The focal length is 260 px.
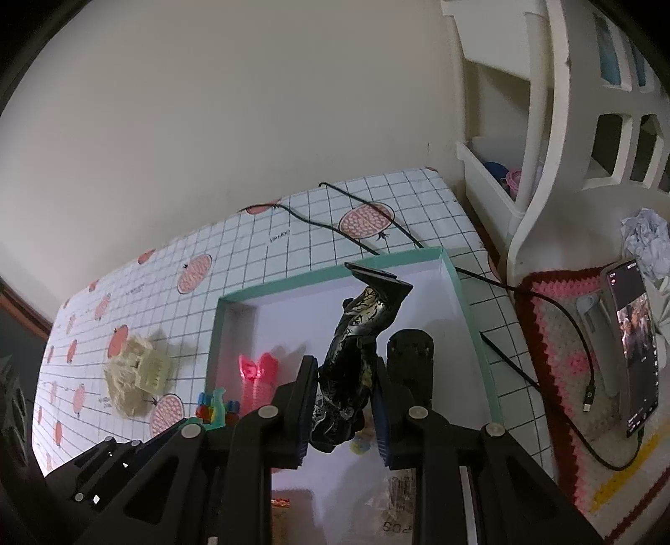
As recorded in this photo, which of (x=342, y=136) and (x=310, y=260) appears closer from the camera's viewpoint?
(x=310, y=260)

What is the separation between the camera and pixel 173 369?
0.259m

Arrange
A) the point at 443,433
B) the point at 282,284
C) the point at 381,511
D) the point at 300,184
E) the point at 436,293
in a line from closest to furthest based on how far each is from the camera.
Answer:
the point at 443,433, the point at 381,511, the point at 436,293, the point at 282,284, the point at 300,184

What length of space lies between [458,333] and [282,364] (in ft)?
0.520

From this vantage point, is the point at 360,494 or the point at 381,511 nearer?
the point at 381,511

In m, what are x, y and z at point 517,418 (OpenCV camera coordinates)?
(0.143, 0.099, 0.153)

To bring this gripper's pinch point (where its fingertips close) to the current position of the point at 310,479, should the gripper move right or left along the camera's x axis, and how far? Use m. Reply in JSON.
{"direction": "left", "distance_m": 0.024}

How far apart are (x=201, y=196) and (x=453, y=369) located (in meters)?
0.509

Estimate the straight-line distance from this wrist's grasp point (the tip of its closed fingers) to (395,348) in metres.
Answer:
0.068

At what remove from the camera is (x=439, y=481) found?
0.048 m

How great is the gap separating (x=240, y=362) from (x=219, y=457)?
155mm

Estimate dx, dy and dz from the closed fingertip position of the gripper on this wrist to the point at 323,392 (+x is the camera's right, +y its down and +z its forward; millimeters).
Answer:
(-9, 9, -15)

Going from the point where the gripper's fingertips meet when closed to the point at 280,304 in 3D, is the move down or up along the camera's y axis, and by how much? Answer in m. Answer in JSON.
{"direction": "up", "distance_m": 0.027}

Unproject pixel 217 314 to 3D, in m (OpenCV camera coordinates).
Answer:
(-0.127, 0.019, 0.244)

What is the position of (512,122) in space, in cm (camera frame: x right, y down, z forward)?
(32.8, -32.8, 32.2)

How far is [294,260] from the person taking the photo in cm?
30.2

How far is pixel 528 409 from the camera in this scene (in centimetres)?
15.4

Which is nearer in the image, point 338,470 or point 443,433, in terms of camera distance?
point 443,433

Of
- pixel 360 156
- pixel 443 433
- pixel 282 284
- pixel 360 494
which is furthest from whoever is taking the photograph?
pixel 360 156

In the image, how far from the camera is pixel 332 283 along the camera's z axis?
0.820ft

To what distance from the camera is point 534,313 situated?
198mm

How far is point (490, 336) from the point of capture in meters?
0.197

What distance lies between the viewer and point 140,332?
31.2 centimetres

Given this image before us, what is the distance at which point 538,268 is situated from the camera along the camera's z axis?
7.86 inches

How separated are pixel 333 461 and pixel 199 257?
349mm

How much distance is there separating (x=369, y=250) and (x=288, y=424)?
0.737 ft

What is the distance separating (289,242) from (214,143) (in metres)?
0.248
